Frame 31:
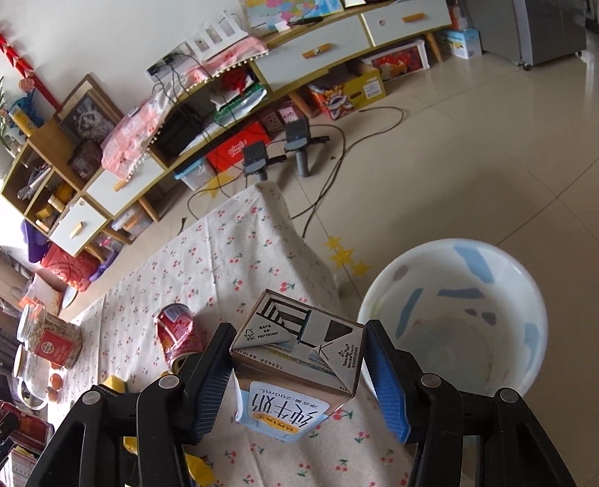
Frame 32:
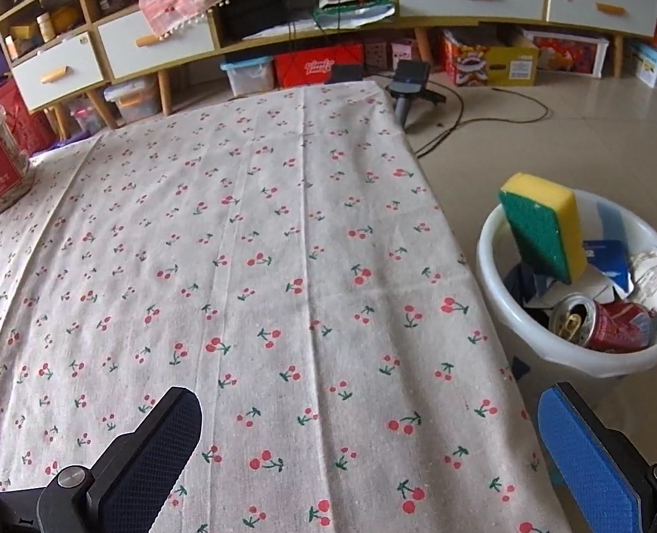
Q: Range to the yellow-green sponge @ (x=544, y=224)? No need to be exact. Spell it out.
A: Twenty-eight centimetres
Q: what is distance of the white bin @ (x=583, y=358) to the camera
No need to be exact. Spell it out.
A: Twenty-two centimetres
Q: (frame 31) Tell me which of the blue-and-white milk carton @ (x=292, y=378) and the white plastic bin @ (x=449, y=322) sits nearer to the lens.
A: The blue-and-white milk carton
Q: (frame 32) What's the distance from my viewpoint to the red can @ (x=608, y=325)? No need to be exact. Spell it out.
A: Twenty-four centimetres
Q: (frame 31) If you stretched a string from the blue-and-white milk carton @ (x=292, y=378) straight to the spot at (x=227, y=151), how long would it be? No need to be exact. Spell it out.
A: One hundred twenty-one centimetres
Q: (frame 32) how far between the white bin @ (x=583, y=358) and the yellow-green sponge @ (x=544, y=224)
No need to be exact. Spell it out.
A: Eleven centimetres
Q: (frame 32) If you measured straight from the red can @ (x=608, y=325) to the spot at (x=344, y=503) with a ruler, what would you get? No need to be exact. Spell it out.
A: Twenty-two centimetres
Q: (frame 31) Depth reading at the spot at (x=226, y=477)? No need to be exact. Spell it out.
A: Twenty centimetres
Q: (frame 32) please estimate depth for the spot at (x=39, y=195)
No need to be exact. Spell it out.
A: Forty-three centimetres
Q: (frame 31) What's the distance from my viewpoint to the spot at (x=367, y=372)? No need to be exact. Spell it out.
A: Twenty-two centimetres
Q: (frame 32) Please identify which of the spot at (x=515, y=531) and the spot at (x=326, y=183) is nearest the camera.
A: The spot at (x=515, y=531)
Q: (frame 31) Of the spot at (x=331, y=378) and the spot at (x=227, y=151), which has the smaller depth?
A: The spot at (x=331, y=378)
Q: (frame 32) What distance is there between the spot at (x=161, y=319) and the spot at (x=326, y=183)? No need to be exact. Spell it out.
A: Eighteen centimetres
